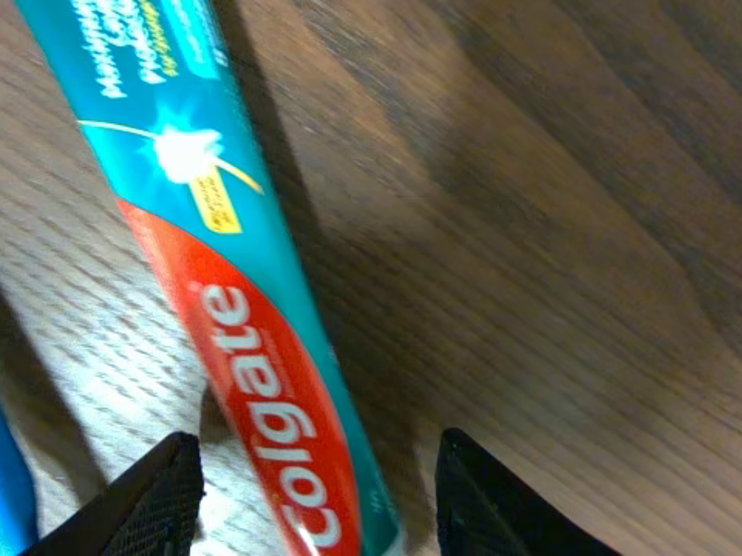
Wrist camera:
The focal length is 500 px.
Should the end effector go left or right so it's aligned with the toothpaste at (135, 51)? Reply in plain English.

To center on the toothpaste at (135, 51), the arm must translate left.

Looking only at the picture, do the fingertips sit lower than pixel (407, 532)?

No.

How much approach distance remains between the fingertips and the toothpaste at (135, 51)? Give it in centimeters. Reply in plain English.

Moving straight along its axis, the tool tip reaches the level of the toothpaste at (135, 51) after 1.6 centimeters.

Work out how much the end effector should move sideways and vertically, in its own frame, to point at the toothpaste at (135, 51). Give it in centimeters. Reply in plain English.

The in-plane displacement from the gripper axis to the toothpaste at (135, 51) amounts to 2.6 centimeters left and 7.0 centimeters up.

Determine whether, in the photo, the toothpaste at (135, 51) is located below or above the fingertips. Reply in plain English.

The toothpaste at (135, 51) appears above the fingertips in the photo.

